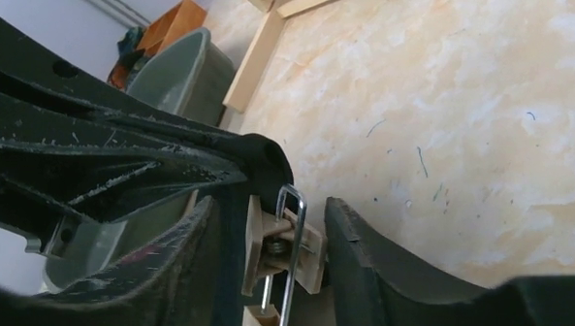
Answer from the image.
<question>For the spot at pixel <352, 252> and the spot at pixel <529, 266>, which is farther from the camera?</question>
<answer>spot at pixel <529, 266></answer>
<question>Need depth of the spot at pixel <520, 253> from the camera. Report lengths in centimetres. Number only.</question>
<answer>19.7</answer>
<question>Tell me how far into the scene the spot at pixel <367, 116> sits, measured from the camera. Report lengths in centimetres. Number only.</question>
<answer>31.9</answer>
